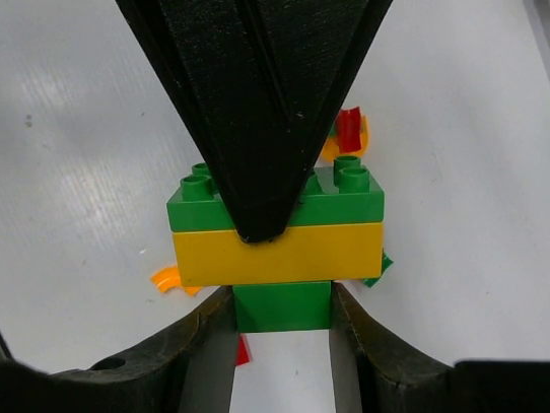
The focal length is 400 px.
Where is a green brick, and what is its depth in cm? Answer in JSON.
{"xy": [286, 306], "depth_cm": 13.3}
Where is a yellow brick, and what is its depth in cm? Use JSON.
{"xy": [318, 253], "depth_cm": 12.3}
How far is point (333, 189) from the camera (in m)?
0.12
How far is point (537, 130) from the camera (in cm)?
37.8
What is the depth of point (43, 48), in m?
0.30
